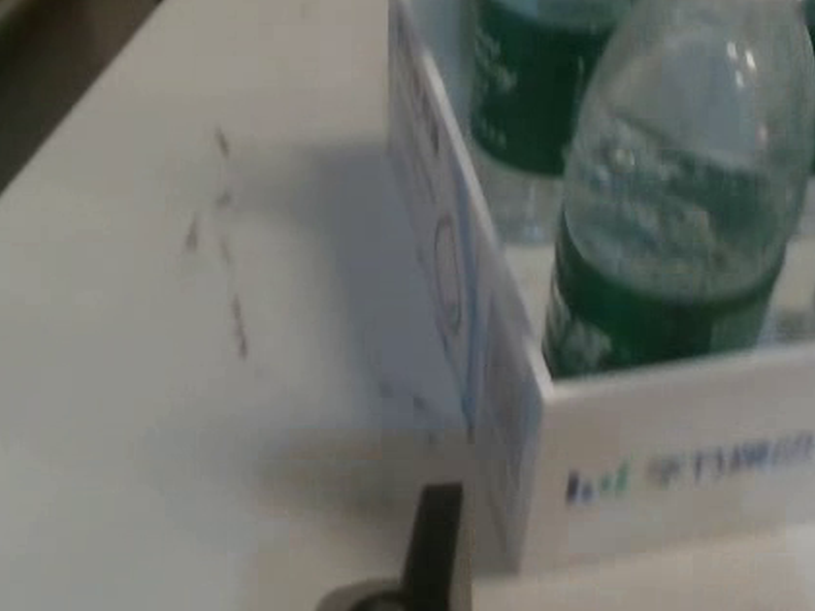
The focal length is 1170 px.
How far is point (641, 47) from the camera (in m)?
0.262
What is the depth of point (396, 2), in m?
0.411
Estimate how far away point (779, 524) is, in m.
0.356
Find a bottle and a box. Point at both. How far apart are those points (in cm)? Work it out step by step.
Bottle: at (693, 144), depth ~ 26.1 cm
Box: at (802, 429), depth ~ 32.1 cm
Gap across the image ~ 8.0 cm
Depth gap = 32.1 - 26.1 = 6.0 cm
Distance = sqrt(gap across the image**2 + depth gap**2) = sqrt(8.0**2 + 6.0**2) = 10.0 cm
